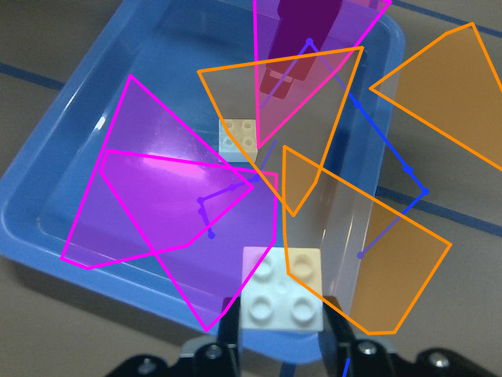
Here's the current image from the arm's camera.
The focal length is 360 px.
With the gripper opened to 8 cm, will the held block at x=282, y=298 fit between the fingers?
yes
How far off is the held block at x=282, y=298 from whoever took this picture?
14.1 cm
